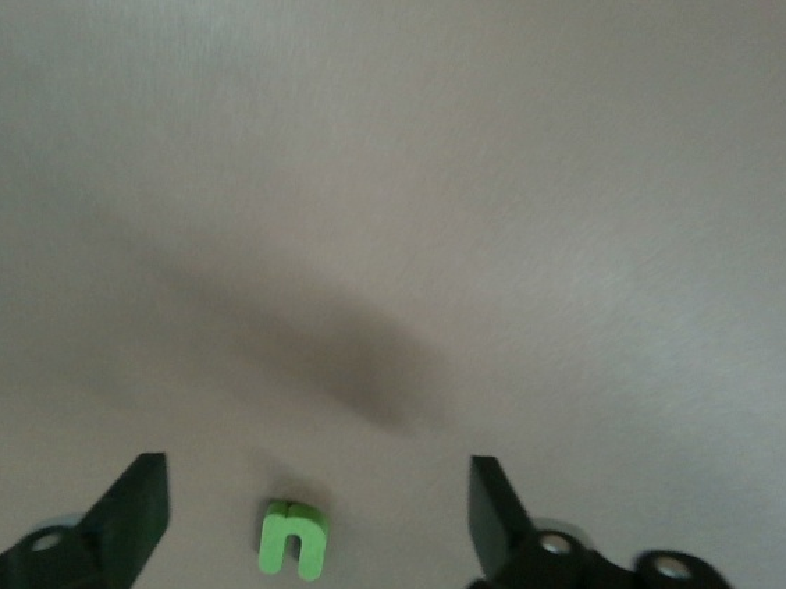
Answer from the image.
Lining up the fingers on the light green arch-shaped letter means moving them 0.8 centimetres left and 2.2 centimetres down.
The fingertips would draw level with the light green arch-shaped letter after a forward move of 2.1 centimetres.
